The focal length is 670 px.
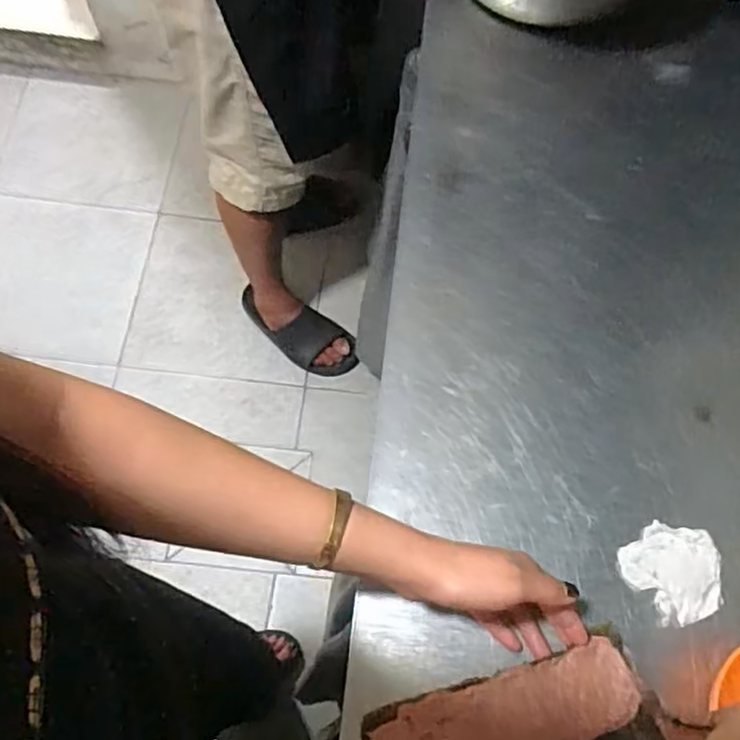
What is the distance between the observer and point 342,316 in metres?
1.473

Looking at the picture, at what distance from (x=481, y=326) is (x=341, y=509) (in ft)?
0.814

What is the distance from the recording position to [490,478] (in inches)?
20.50

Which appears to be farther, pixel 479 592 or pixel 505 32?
pixel 505 32

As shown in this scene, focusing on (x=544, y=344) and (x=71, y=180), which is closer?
(x=544, y=344)

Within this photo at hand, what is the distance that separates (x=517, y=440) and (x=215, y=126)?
77.8 centimetres

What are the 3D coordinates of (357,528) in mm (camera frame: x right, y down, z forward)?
(-6, 97, 389)

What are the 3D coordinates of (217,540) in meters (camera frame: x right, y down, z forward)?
(-0.084, 0.099, 0.375)

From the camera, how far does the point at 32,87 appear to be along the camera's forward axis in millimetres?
1776

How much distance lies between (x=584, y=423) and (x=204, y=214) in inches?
48.61

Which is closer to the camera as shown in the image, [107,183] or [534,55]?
[534,55]

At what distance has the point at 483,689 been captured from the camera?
1.450 feet

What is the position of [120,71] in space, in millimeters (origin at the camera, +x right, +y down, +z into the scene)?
(-587, -698, 1733)

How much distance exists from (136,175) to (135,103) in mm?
209

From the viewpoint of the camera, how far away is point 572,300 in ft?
1.924

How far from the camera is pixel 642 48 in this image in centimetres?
70.4

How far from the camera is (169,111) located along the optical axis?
5.380 feet

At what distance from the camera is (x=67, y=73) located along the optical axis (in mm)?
1762

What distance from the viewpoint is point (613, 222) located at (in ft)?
2.005

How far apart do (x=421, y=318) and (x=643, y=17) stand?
395mm

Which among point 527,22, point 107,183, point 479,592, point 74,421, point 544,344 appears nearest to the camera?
point 74,421

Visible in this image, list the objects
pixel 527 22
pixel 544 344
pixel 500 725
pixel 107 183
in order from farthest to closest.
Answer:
pixel 107 183 > pixel 527 22 > pixel 544 344 > pixel 500 725

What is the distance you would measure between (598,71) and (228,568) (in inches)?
40.39
